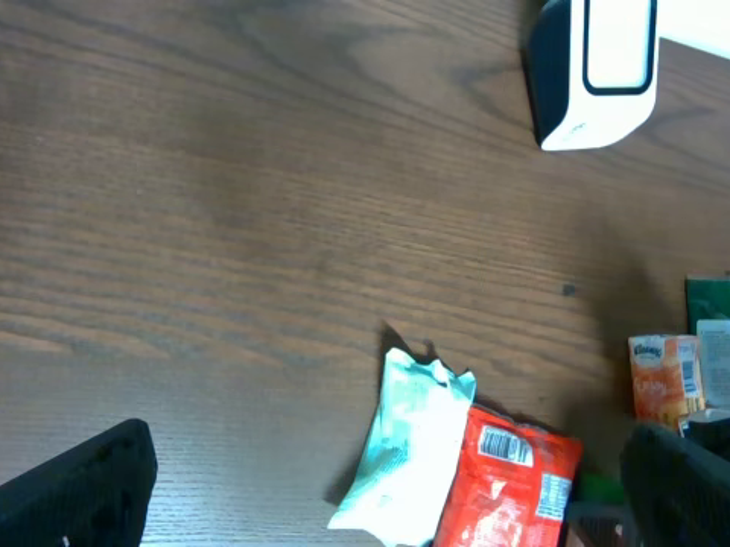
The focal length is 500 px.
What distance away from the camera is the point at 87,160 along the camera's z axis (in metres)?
0.34

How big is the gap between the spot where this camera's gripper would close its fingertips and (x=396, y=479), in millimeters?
260

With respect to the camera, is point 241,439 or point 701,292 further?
point 701,292

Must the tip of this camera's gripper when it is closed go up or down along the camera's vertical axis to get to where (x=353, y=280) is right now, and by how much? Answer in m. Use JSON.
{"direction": "up", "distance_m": 0.029}

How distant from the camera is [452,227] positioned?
0.40 meters

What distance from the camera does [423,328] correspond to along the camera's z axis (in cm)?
38.4

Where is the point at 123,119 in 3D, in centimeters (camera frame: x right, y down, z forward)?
(-16.6, -10.6, 34.5)

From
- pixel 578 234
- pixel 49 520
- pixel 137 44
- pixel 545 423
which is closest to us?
pixel 49 520

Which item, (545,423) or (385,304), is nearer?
(385,304)

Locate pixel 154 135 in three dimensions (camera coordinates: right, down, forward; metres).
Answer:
(-0.147, -0.096, 0.349)

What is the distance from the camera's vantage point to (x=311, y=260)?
0.37m

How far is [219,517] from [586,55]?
1.392ft

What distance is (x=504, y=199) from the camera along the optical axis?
419mm

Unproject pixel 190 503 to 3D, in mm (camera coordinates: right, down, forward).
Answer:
(-113, 150, 325)

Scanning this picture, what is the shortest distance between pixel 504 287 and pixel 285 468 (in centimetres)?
22.1

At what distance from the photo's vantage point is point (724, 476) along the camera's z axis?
67mm

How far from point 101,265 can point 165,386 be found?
3.55 inches

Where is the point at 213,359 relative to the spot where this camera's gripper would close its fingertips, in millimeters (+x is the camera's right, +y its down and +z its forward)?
(-105, 25, 245)

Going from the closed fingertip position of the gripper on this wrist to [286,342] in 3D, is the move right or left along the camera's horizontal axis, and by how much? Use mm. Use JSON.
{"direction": "left", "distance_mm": 58}

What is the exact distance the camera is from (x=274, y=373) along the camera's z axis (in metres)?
0.35

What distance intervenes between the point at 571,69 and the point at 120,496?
399 mm

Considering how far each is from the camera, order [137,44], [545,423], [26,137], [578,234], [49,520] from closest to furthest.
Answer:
1. [49,520]
2. [26,137]
3. [137,44]
4. [545,423]
5. [578,234]

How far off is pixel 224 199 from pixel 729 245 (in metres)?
0.49

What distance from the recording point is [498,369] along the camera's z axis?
0.40m

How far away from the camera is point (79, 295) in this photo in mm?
323

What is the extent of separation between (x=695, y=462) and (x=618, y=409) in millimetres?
403
